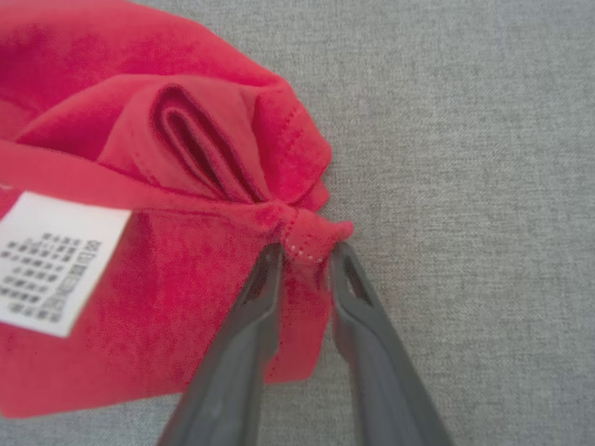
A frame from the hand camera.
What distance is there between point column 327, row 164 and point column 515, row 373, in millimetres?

It comes to 90 mm.

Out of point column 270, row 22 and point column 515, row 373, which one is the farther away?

Point column 270, row 22 is further.

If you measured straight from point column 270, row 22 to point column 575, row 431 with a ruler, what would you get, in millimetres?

Estimated: 177 mm.

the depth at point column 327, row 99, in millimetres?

Close to 132 mm.

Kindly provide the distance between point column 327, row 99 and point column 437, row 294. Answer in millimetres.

Estimated: 78 mm.

